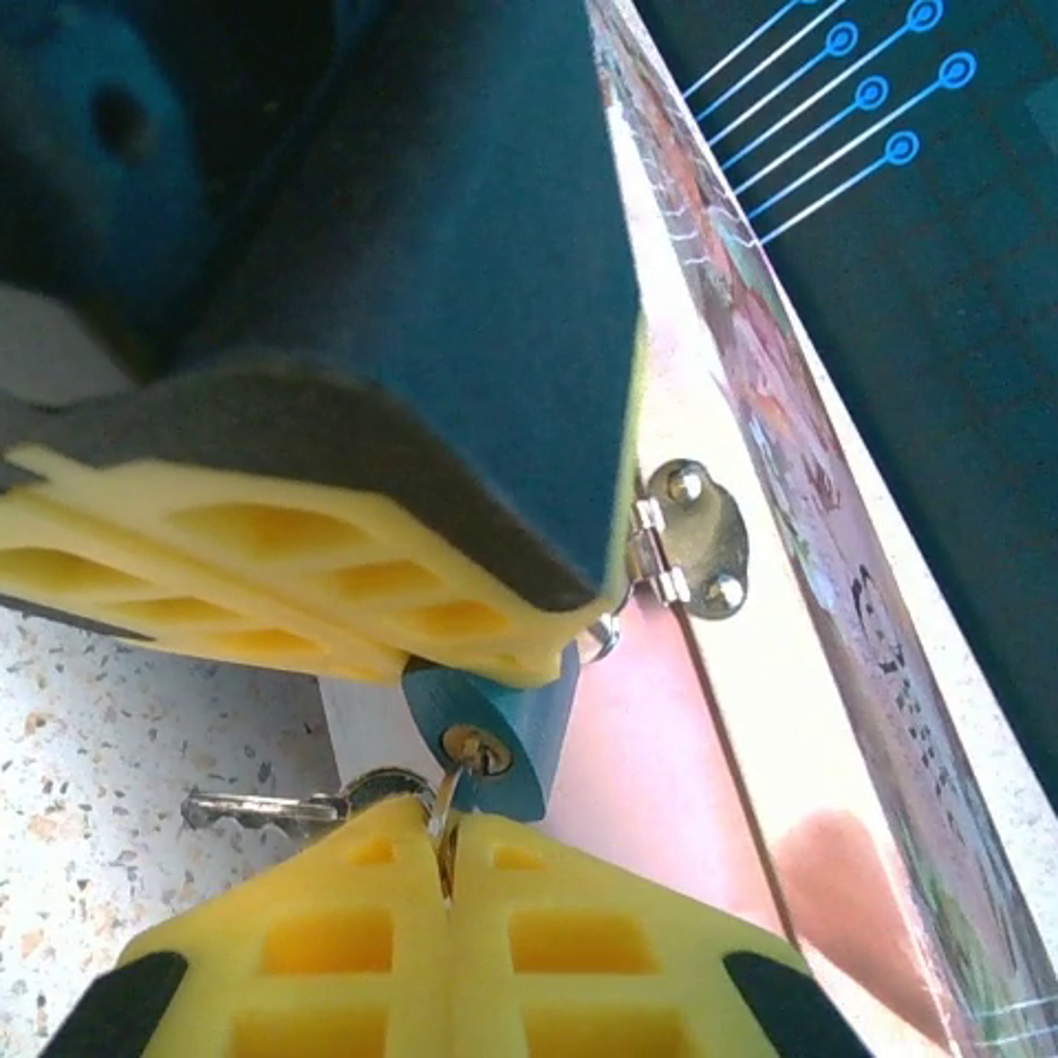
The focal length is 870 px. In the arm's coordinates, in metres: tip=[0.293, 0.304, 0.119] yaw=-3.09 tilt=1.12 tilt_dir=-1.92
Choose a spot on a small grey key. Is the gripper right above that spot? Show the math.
Small grey key: pixel (448, 812)
Spot straight below the gripper: (104, 930)
Error right in the image ≈ -0.005 m (measured parallel to the ground, though from here the point appears right of the landing spot)
Error up in the image ≈ 0.003 m
Image right, in the arm's axes = (cos(yaw), sin(yaw)) = (cos(-3.09), sin(-3.09)) = (-0.999, -0.052)
Image up, in the arm's axes = (-sin(yaw), cos(yaw)) = (0.052, -0.999)
Move = error right × image right + error up × image up = -0.005 × (-0.999, -0.052) + 0.003 × (0.052, -0.999) = (0.005, -0.003) m
Target = tip + move = (0.293, 0.304) + (0.005, -0.003) = (0.298, 0.301) m
Distance to move = √(0.005² + (-0.003)²) = 0.006 m
Lined up (within 0.02 m)? 0.006 < 0.02, so yes
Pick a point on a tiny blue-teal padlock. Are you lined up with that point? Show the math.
Tiny blue-teal padlock: pixel (497, 717)
Spot straight below the gripper: (104, 930)
Error right in the image ≈ -0.002 m
Error up in the image ≈ 0.012 m
Image right, in the arm's axes = (cos(yaw), sin(yaw)) = (cos(-3.09), sin(-3.09)) = (-0.999, -0.052)
Image up, in the arm's axes = (-sin(yaw), cos(yaw)) = (0.052, -0.999)
Move = error right × image right + error up × image up = -0.002 × (-0.999, -0.052) + 0.012 × (0.052, -0.999) = (0.003, -0.012) m
Target = tip + move = (0.293, 0.304) + (0.003, -0.012) = (0.296, 0.292) m
Distance to move = √(0.003² + (-0.012)²) = 0.012 m
Lined up (within 0.02 m)? 0.012 < 0.02, so yes
